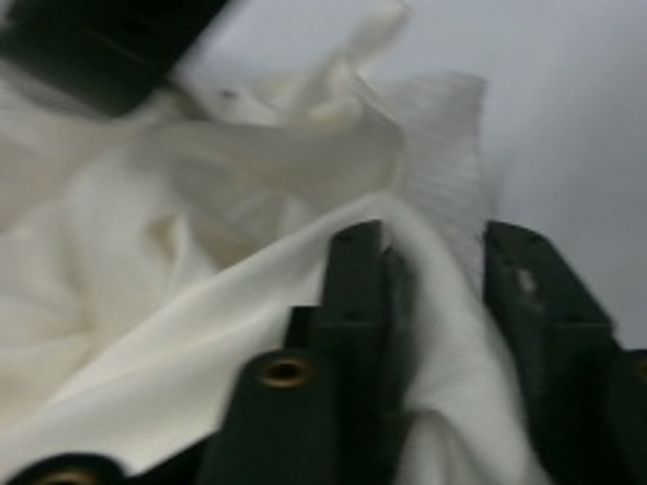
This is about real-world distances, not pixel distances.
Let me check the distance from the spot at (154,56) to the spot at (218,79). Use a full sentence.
The Euclidean distance from the spot at (154,56) to the spot at (218,79) measures 20.6 centimeters.
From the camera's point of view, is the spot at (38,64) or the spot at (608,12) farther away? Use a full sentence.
Of the spot at (608,12) and the spot at (38,64), the one farther from the camera is the spot at (608,12).
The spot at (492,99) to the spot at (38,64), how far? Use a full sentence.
A straight line from the spot at (492,99) to the spot at (38,64) would be 21.5 centimeters long.
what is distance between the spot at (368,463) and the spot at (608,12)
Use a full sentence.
The spot at (608,12) lies at a distance from the spot at (368,463) of about 29.5 centimeters.
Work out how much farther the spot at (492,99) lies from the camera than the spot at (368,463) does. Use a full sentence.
Subtracting the depth of the spot at (368,463) from that of the spot at (492,99) gives 20.3 centimeters.
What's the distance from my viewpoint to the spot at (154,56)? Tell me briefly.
The depth of the spot at (154,56) is 10.7 centimeters.
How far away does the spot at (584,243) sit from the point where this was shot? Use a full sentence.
The range from the camera to the spot at (584,243) is 22.8 centimeters.
